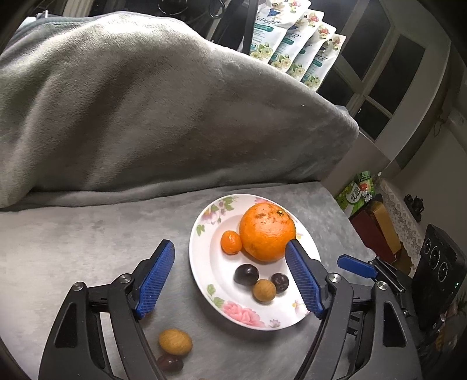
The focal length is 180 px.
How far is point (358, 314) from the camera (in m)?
0.103
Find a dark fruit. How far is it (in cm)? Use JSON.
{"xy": [247, 275], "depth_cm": 17.8}
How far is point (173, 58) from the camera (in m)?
0.119
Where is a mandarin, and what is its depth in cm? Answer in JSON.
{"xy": [266, 227], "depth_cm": 19.1}
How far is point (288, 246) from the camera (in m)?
0.112
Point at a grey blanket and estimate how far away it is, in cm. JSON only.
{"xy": [122, 106], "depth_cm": 13.3}
